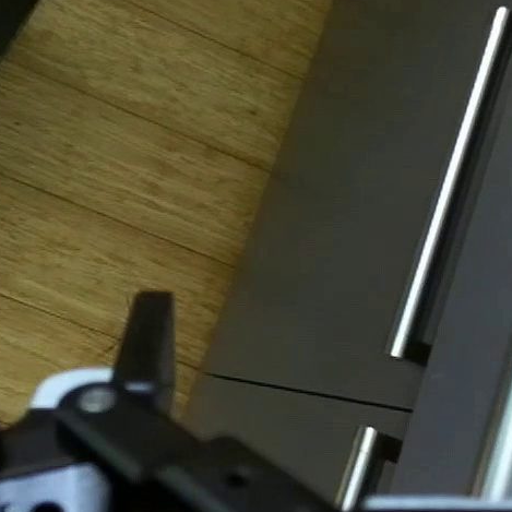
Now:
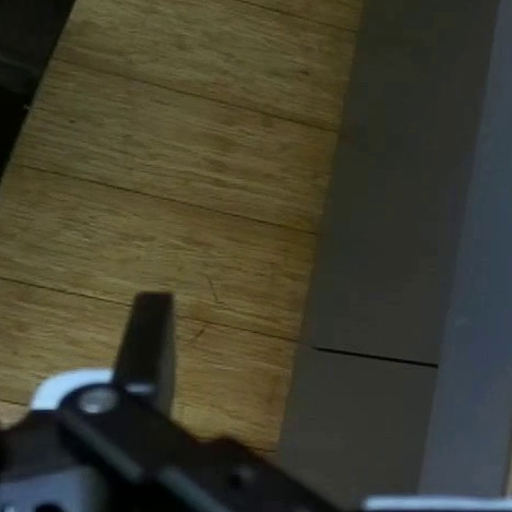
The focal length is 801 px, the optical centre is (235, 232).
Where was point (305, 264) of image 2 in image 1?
[224, 297]
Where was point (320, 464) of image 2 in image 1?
hidden
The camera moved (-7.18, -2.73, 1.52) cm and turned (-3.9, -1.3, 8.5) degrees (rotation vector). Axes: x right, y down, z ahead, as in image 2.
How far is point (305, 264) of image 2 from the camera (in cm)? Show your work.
Match in image 1: (224, 297)
Lens distortion: small
Without the rotation = (224, 297) rotated by (3.9, 1.3, -8.5) degrees = (248, 242)
Disparity in x = 248 - 305 = -57 px
Pixels from centre = 248 - 235 = 13 px
Depth = (focal length × move right - pixels from centre × move ahead) / disparity = (801 × (-7.18) - 13 × 1.52) / (-57) = (-5751.18 - 19.76) / (-57) = -5770.94 / (-57) = 101.2 cm
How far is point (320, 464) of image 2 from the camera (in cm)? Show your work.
Match in image 1: hidden, so can't triangulate
Estimated depth ≈ 74.4 cm
